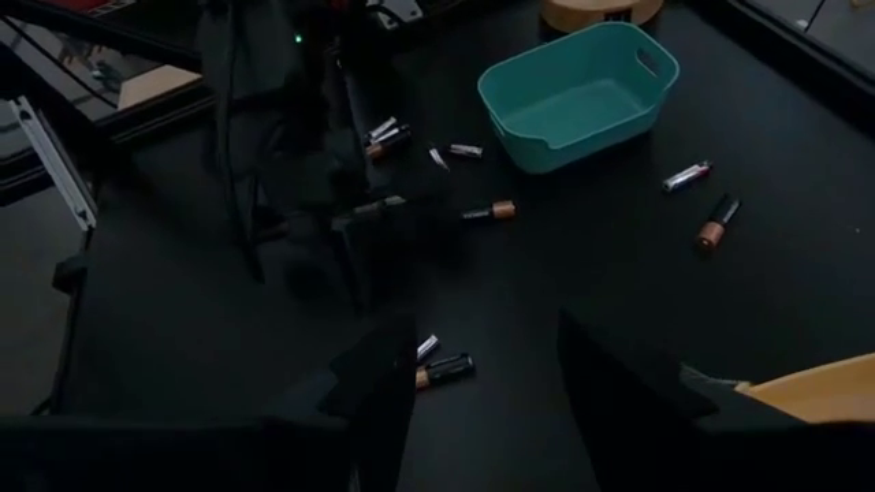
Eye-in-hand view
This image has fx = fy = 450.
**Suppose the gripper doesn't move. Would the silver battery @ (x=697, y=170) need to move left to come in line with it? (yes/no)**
yes

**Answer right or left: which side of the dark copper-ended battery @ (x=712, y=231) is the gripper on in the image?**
left

